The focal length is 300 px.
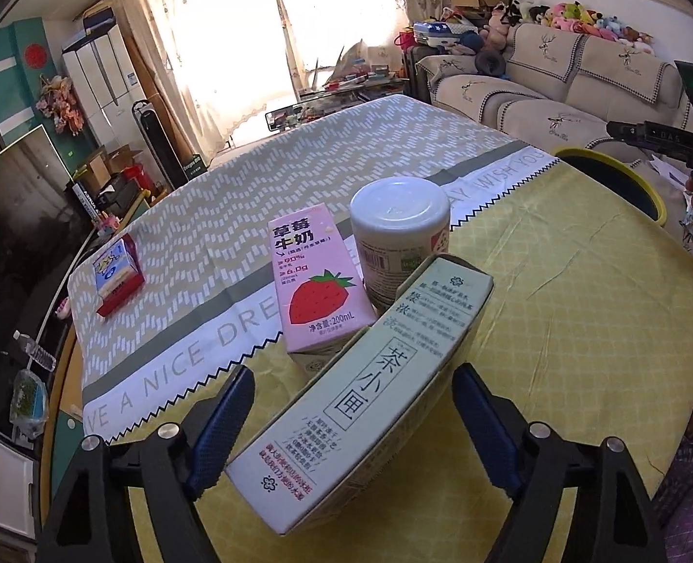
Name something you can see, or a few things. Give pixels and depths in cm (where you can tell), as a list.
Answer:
- white-lidded bottle (401, 236): 11.7 cm
- pink strawberry milk carton (321, 289): 16.2 cm
- pale green tea carton (372, 396): 8.5 cm
- TV (12, 246)

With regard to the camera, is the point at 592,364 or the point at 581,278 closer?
the point at 592,364

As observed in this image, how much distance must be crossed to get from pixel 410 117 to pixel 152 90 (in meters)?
2.598

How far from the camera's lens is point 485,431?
0.245 ft

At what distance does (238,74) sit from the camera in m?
2.104

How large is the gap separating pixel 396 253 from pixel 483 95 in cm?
180.0

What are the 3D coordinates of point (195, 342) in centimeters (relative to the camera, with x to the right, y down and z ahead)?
(-11.5, 4.5, 20.5)

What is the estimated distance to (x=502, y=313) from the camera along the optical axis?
0.172m

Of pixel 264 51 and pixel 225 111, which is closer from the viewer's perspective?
pixel 264 51

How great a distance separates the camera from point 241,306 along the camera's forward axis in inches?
8.66

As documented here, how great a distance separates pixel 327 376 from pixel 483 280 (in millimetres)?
68

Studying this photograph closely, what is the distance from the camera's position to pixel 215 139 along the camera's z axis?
99.61 inches

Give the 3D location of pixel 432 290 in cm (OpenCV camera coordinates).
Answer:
(3.2, 0.3, 10.9)

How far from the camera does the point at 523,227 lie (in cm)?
21.9

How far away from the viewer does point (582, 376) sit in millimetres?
130

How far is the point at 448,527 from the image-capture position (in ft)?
0.325

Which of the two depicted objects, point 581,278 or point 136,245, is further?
point 136,245

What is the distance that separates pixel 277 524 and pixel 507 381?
137mm
